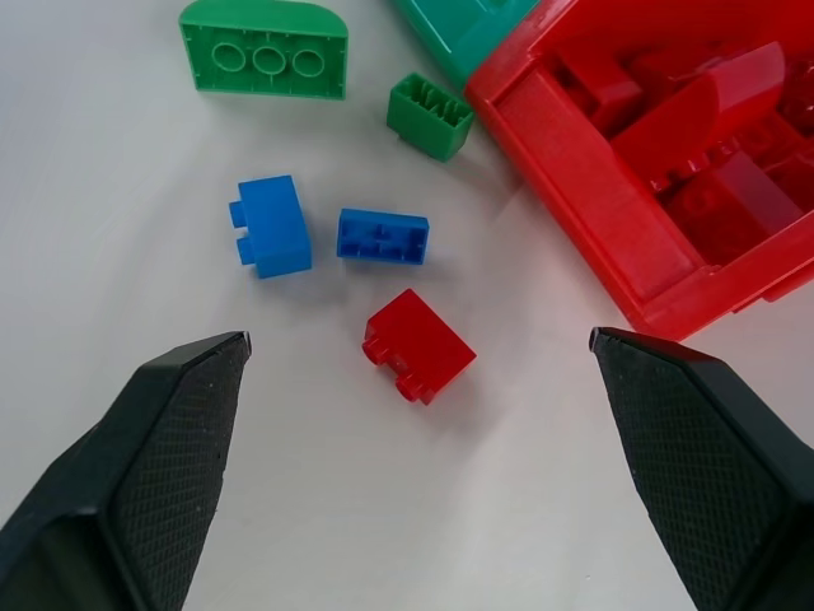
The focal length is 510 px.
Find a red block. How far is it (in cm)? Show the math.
Position in the image: (408, 340)
Edge pixels: (378, 313), (448, 383)
Size in the image = √((448 - 378)² + (383 - 313)²) = 99 px
True size ≈ 3.2 cm
Depth = focal length × true size / size in the image = 510 × 3.2 / 99 = 16.5 cm
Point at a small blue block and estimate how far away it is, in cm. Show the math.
Position in the image: (374, 236)
Edge pixels: (339, 232), (426, 241)
Size in the image = √((426 - 339)² + (241 - 232)²) = 87 px
True size ≈ 3.2 cm
Depth = focal length × true size / size in the image = 510 × 3.2 / 87 = 18.8 cm
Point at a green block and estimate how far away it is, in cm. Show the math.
Position in the image: (270, 47)
Edge pixels: (184, 42), (346, 52)
Size in the image = √((346 - 184)² + (52 - 42)²) = 162 px
True size ≈ 6.1 cm
Depth = focal length × true size / size in the image = 510 × 6.1 / 162 = 19.2 cm
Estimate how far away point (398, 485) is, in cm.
15.4
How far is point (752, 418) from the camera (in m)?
0.066
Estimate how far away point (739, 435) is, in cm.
6.3
